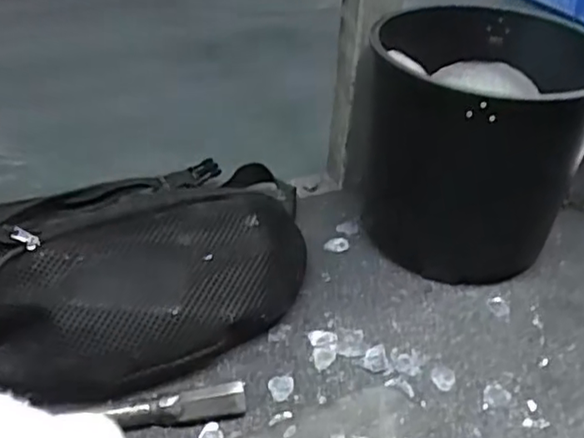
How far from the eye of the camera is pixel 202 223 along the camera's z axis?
47.5 cm

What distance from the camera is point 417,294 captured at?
53.2 cm

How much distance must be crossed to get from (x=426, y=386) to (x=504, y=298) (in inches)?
4.92

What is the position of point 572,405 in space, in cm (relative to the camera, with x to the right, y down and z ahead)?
(18.9, 12.5, 44.3)

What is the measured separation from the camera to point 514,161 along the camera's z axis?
1.532ft

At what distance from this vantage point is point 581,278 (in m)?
0.56

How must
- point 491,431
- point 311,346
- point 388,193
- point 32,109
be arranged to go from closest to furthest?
point 491,431, point 311,346, point 388,193, point 32,109

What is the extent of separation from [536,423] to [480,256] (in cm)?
14.7

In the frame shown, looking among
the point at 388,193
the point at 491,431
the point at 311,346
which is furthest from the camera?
the point at 388,193

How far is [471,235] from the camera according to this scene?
1.720ft

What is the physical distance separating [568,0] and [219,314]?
1047 mm

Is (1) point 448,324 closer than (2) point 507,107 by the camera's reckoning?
No

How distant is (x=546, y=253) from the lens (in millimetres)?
579

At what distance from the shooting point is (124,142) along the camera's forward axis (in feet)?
2.83

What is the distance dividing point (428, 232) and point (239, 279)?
170 millimetres

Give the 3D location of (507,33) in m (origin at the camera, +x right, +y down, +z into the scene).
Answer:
(0.196, -0.168, 0.581)

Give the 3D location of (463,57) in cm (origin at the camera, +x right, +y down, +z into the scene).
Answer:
(16.0, -15.1, 59.7)

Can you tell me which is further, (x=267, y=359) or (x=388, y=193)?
(x=388, y=193)

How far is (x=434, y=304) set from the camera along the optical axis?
52.7 centimetres

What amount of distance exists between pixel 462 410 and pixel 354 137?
0.28 m

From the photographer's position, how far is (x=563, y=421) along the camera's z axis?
0.43 metres

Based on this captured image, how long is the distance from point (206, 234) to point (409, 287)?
0.18m

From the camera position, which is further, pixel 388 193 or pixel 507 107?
pixel 388 193
